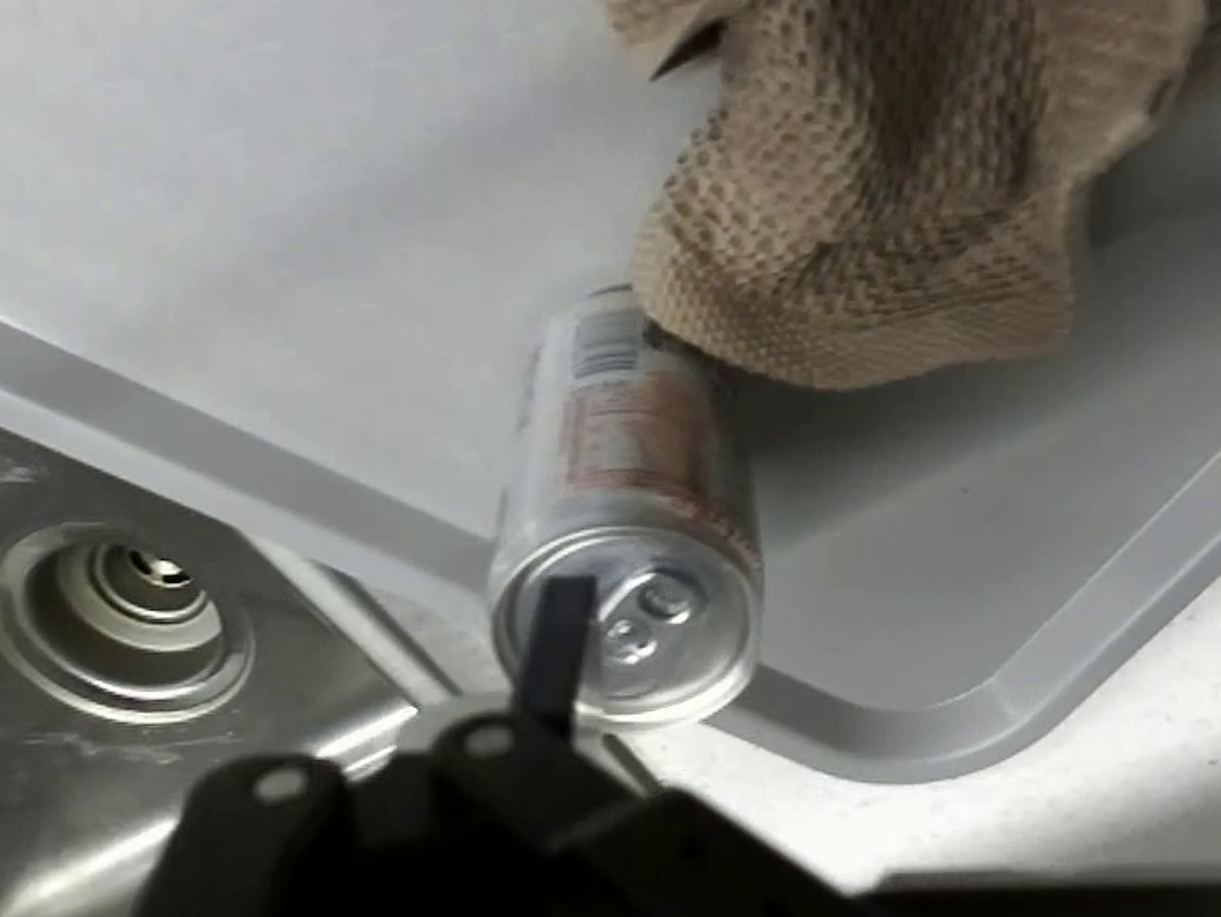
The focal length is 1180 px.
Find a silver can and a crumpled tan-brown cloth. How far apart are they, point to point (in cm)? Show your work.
Silver can: at (635, 467), depth ≈ 23.2 cm
Crumpled tan-brown cloth: at (912, 157), depth ≈ 24.8 cm
Gap in the image plane ≈ 8.7 cm
Depth gap = 24.8 − 23.2 = 1.6 cm
Straight-line distance = √(gap in the image plane² + depth gap²) = √(8.7² + 1.6²) = 8.8 cm
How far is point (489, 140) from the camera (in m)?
0.28
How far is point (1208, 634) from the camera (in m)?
0.38
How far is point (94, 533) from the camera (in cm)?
52.6
